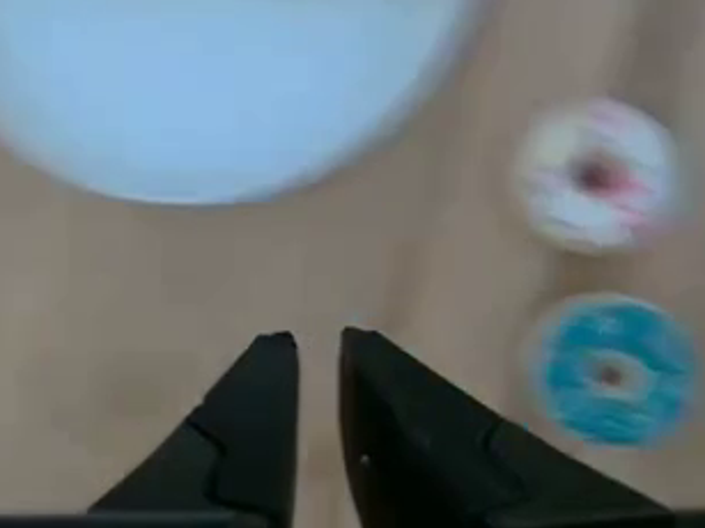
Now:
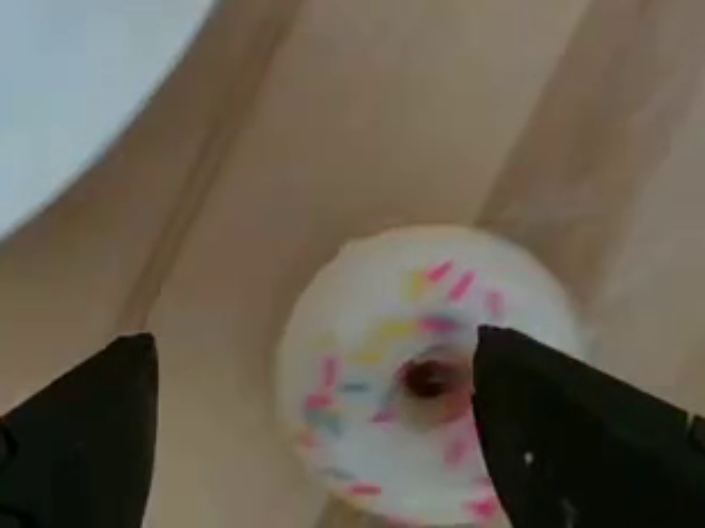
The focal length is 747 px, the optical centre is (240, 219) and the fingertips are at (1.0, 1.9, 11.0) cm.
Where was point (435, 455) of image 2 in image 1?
[603, 202]
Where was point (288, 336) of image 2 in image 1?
[516, 163]
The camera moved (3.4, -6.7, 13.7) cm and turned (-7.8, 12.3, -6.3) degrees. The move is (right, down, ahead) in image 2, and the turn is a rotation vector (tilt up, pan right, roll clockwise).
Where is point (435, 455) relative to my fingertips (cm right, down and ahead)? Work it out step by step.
Match in image 1: (603, 202)
Lens distortion: small
With the camera's turn undone = (603, 202) rotated by (7.8, -12.3, 6.3) degrees = (428, 133)
Disparity in y = 133 − 455 = -322 px
Pixels from centre = 133 − 219 = -86 px
Depth = (focal length × move down − pixels from centre × move ahead) ÷ disparity = (747 × (-6.7) − (-86) × 13.7) ÷ (-322) = (-5004.9 − (-1178.2)) ÷ (-322) = -3826.7 ÷ (-322) = 11.9 cm
Right of the camera = (x − centre x) × depth ÷ focal length = (435 − 240) × 11.9 ÷ 747 = 3.1 cm
Down from the camera = (y − centre y) × depth ÷ focal length = (455 − 219) × 11.9 ÷ 747 = 3.8 cm
From the fingertips = (right, down, depth) − fingertips = (3.1, 3.8, 11.9) − (1.0, 1.9, 11.0) = (2.1, 1.9, 0.9) cm
Would closing now pinch that exact spot? no
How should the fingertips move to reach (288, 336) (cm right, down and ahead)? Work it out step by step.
Match in image 1: (516, 163)
Lens distortion: small
With the camera's turn undone = (516, 163) rotated by (7.8, -12.3, 6.3) degrees = (357, 86)
Disparity in y = 86 − 336 = -250 px
Pixels from centre = 86 − 219 = -133 px
Depth = (focal length × move down − pixels from centre × move ahead) ÷ disparity = (747 × (-6.7) − (-133) × 13.7) ÷ (-250) = (-5004.9 − (-1822.1)) ÷ (-250) = -3182.8 ÷ (-250) = 12.7 cm
Right of the camera = (x − centre x) × depth ÷ focal length = (288 − 240) × 12.7 ÷ 747 = 0.8 cm
Down from the camera = (y − centre y) × depth ÷ focal length = (336 − 219) × 12.7 ÷ 747 = 2.0 cm
From the fingertips = (right, down, depth) − fingertips = (0.8, 2.0, 12.7) − (1.0, 1.9, 11.0) = (-0.2, 0.1, 1.7) cm
Would closing now pinch that exact spot? no
